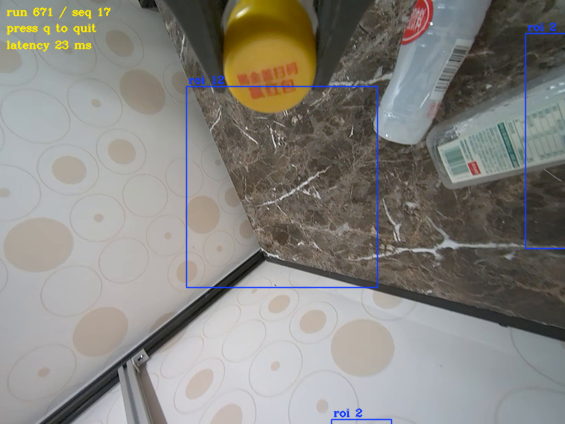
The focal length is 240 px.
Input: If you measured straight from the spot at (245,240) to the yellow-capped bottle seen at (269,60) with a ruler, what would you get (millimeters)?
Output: approx. 734 millimeters
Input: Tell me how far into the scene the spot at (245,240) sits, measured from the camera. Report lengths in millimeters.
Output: approx. 783 millimeters
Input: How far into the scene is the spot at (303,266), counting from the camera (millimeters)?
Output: approx. 625 millimeters
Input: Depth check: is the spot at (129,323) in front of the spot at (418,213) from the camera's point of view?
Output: no
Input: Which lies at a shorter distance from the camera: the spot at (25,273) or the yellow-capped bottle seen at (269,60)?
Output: the yellow-capped bottle seen at (269,60)
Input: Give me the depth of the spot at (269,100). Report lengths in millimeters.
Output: approx. 81 millimeters
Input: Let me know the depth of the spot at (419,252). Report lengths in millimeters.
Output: approx. 365 millimeters
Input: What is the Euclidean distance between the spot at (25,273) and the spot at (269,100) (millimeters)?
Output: approx. 662 millimeters
